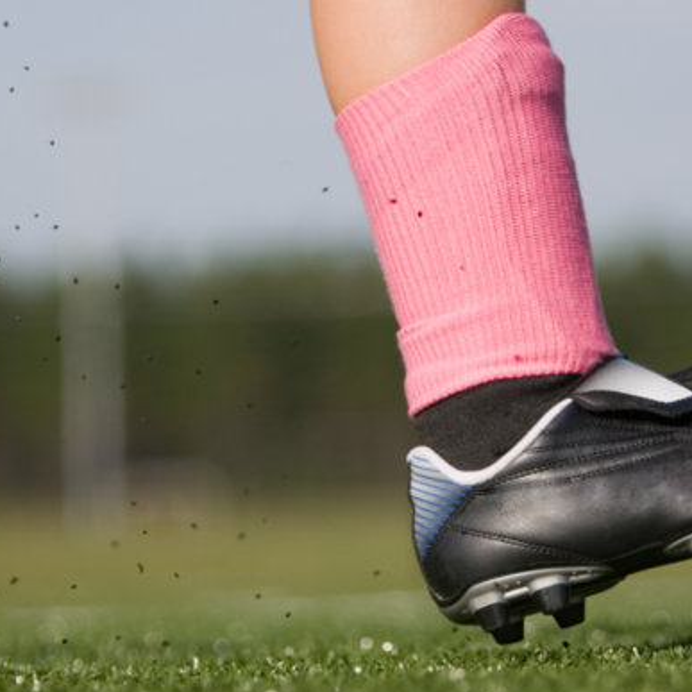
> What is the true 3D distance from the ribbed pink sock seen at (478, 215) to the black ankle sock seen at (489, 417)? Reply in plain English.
approx 0.10 meters
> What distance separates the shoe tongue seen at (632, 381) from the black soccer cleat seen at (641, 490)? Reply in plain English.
Approximately 0.07 meters.
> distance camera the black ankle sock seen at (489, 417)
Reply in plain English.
About 1.12 meters.
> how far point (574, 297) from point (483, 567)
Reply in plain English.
Roughly 0.14 meters in a straight line.
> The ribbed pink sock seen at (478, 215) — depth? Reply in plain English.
1.13 meters, roughly.
